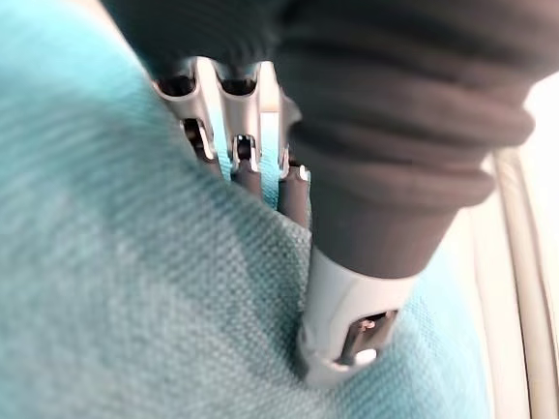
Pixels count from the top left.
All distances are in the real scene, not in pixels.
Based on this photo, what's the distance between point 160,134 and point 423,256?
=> 0.088 meters
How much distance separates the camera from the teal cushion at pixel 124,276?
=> 0.082 meters
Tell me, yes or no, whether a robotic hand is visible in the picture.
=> Yes
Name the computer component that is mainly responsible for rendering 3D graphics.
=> The GPU (graphics card)
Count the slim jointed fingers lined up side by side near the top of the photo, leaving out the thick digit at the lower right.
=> Three
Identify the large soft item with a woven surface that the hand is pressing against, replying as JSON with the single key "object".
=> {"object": "teal cushion"}
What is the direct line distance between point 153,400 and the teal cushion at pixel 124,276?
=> 0.034 meters
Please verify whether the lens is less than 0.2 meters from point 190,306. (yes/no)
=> yes
